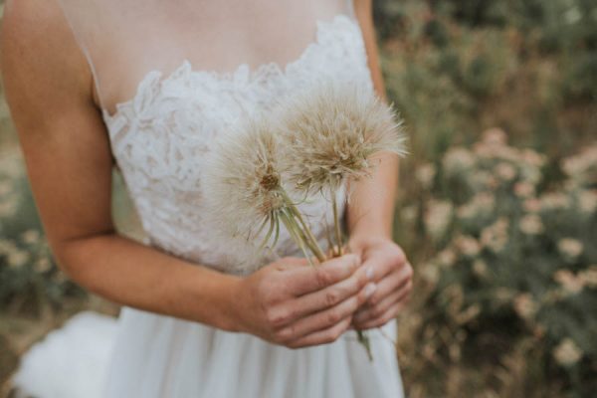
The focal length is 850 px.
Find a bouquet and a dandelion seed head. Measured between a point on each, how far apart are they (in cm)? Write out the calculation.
Bouquet: pixel (299, 167), depth ≈ 68.8 cm
Dandelion seed head: pixel (337, 135), depth ≈ 68.9 cm
Offset in the image plane ≈ 4.0 cm
Depth offset = 68.9 - 68.8 = 0.1 cm
Straight-line distance = √(offset in the image plane² + depth offset²) = √(4.0² + 0.1²) = 4.0 cm
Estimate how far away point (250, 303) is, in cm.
81.1
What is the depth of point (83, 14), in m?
0.82
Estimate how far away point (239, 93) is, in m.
0.89
